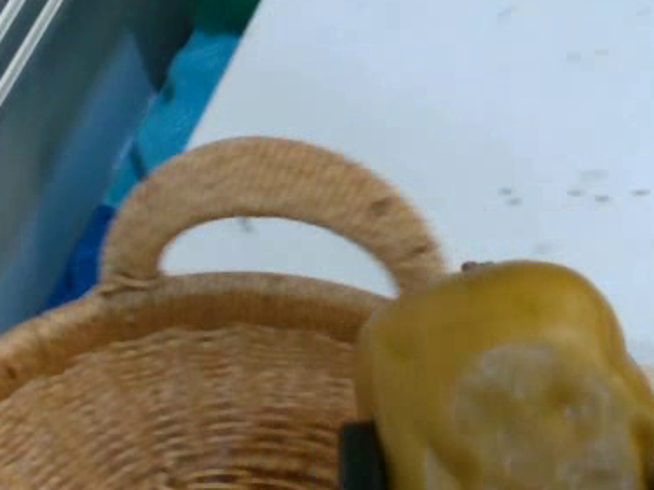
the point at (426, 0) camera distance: 491 mm.
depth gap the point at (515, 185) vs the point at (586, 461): 290 mm.
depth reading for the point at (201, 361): 358 mm.
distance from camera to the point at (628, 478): 158 mm.
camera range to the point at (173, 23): 754 mm.
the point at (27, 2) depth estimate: 536 mm.
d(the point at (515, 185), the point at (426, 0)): 103 mm.
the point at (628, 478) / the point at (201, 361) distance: 218 mm.
